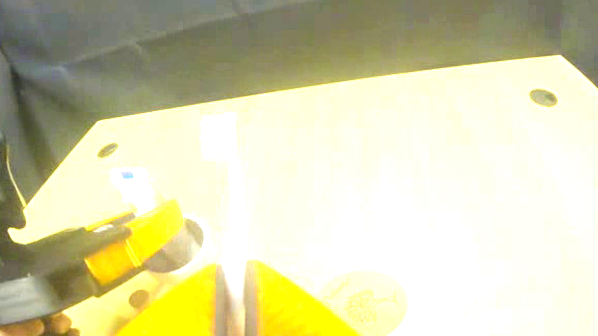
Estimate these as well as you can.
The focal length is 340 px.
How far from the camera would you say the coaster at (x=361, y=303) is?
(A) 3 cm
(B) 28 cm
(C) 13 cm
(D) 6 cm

B

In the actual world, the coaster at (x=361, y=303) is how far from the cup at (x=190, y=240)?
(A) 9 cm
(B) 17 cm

B

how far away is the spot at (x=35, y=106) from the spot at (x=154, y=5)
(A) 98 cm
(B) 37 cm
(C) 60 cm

C

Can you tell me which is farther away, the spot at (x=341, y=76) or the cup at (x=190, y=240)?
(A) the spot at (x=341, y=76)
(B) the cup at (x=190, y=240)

A

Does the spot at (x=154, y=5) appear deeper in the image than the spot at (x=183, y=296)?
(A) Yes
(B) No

A

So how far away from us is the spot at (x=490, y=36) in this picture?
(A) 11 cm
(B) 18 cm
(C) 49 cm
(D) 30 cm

C

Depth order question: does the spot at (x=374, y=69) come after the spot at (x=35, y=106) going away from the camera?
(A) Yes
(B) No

B

